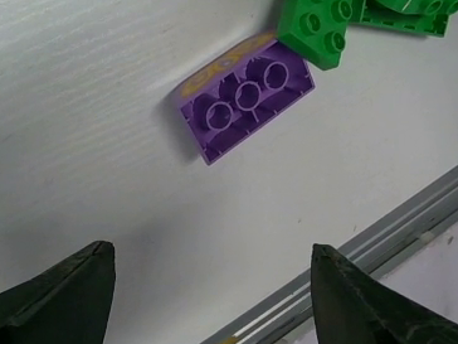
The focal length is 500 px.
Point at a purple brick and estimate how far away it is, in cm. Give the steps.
Position in the image: (239, 92)
Opposite edges: (190, 128), (294, 53)
Span in the image = sqrt((294 - 190)^2 + (128 - 53)^2) = 128 px
Physical span ≈ 5.8 cm
Distance from the camera = focal length * physical span / span in the image = 500 * 5.8 / 128 = 22.7 cm
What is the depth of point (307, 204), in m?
0.285
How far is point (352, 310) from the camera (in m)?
0.098
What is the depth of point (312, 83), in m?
0.228
